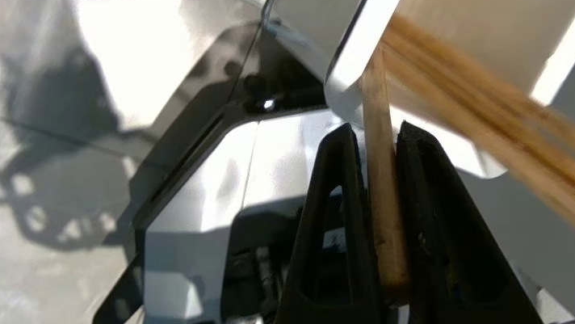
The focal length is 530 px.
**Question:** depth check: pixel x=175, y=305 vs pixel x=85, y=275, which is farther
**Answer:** pixel x=85, y=275

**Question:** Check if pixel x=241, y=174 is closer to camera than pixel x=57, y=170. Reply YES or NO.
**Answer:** YES

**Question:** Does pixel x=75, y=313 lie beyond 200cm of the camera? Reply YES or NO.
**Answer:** NO

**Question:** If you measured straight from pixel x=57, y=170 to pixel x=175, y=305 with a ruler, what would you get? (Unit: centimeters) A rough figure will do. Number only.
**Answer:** 31

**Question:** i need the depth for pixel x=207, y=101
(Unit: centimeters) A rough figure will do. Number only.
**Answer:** 77

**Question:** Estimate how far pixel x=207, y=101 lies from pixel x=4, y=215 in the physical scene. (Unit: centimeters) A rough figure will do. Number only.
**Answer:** 32

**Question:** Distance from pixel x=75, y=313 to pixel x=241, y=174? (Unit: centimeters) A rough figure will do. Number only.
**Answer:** 46

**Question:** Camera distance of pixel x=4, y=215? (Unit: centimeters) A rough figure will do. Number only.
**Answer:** 77

